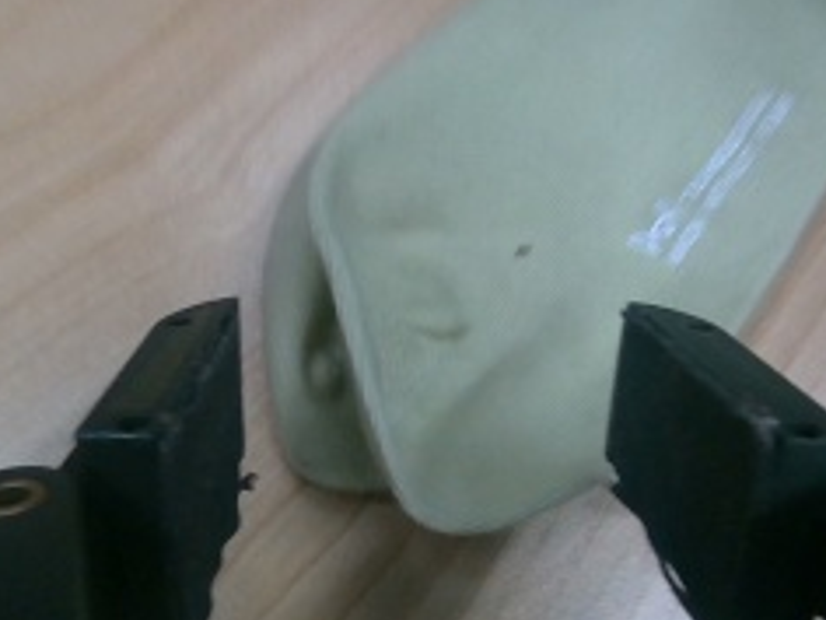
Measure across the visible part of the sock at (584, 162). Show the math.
Physical span ≈ 8.3 cm
Edges: (431, 32), (753, 307)
Span in pixels = √((753 − 431)² + (307 − 32)²) = 423 px
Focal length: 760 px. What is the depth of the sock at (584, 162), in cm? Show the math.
Depth = focal length × physical span ÷ span in pixels = 760 × 8.3 ÷ 423 = 14.9 cm
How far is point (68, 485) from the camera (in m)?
0.070
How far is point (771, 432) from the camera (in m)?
0.070
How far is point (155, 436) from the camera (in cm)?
7.0
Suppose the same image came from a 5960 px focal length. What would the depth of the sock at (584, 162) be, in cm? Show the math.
Depth = focal length × physical span ÷ span in pixels = 5960 × 8.3 ÷ 423 = 116.9 cm
